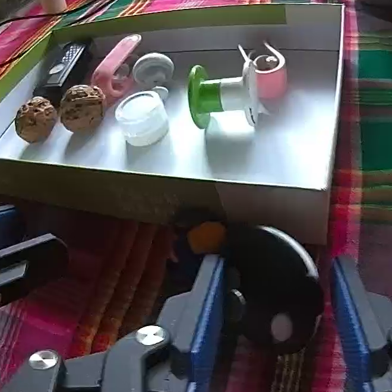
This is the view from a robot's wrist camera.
Nearer to camera: the spot at [165, 181], or the spot at [235, 122]?
A: the spot at [165, 181]
B: the spot at [235, 122]
A
Say which is nearer to the lens: the spot at [71, 113] or the spot at [115, 234].
A: the spot at [115, 234]
B: the spot at [71, 113]
A
The spot at [333, 90] and the spot at [3, 320]: which of them is farther from the lens?
A: the spot at [3, 320]
B: the spot at [333, 90]
B
camera to the spot at [171, 169] distance pls
A: 18 cm
B: 12 cm
A
Measure the spot at [333, 90] to the spot at [165, 181], straight line.
A: 6 cm
B: 12 cm
B
How far from the spot at [235, 122] is the spot at [3, 320]?
A: 9 cm
B: 26 cm
C: 44 cm
D: 16 cm
D
